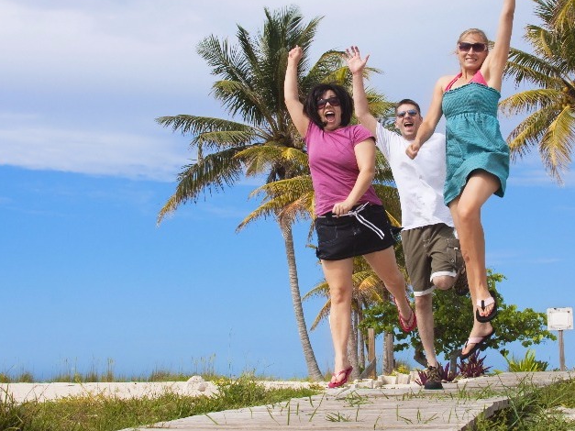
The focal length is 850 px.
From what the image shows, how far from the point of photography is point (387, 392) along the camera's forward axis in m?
6.28

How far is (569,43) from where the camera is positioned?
28.0 meters

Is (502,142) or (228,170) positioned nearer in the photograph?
(502,142)

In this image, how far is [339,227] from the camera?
6.68 meters

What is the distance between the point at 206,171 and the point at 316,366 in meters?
7.83

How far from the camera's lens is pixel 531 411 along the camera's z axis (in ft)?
19.0

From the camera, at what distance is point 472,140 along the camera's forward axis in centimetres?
566

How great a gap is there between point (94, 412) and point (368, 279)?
2212cm

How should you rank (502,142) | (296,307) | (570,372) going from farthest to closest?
(296,307) > (570,372) > (502,142)

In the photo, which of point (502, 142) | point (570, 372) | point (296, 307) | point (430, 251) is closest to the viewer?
point (502, 142)

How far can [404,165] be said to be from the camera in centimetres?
691

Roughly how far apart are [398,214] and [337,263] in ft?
70.6

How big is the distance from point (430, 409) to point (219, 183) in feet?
85.0

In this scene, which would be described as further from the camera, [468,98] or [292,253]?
[292,253]

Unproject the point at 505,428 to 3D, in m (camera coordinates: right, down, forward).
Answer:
(1.32, 1.29, 5.18)

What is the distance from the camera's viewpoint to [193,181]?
30.3 m

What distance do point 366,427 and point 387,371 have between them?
25745mm

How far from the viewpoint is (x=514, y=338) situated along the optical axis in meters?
16.9

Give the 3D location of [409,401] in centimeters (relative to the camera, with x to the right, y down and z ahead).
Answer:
(80, 121, 558)

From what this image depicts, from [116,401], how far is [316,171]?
2.73 metres

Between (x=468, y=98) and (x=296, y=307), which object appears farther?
(x=296, y=307)

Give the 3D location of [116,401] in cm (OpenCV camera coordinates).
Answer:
(-149, 162, 752)

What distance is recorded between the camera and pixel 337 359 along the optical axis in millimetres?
6728
